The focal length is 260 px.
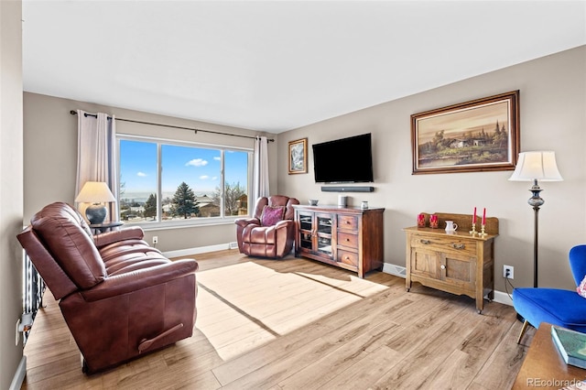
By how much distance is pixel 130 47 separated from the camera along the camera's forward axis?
2314 millimetres

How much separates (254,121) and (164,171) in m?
1.81

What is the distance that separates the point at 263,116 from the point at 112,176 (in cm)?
247

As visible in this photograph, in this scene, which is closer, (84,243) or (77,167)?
(84,243)

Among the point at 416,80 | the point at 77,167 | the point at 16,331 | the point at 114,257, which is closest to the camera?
the point at 16,331

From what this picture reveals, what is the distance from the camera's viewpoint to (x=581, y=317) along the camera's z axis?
1.60 meters

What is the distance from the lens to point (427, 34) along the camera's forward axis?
2127 millimetres

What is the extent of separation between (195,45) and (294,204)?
10.3 feet

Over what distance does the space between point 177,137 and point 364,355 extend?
4244 millimetres

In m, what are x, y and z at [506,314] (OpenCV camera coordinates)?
(1.99, 1.11, 2.45)

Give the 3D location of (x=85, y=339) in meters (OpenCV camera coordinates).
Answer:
(-1.26, 0.87, 1.60)

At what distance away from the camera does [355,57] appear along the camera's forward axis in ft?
8.21

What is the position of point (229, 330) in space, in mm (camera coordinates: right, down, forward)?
(-533, 1139, 2207)

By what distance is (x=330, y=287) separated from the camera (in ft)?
10.3

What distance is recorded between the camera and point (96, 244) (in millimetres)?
2992

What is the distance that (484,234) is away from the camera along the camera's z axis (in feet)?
8.59

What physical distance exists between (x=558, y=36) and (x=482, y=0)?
97cm

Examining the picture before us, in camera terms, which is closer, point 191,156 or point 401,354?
point 401,354

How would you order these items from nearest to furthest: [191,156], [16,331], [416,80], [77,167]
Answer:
[16,331], [416,80], [77,167], [191,156]

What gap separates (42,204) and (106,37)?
2641 mm

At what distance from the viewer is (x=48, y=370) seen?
171 cm

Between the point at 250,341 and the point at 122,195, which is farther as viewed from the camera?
the point at 122,195

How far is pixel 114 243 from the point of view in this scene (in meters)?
3.03
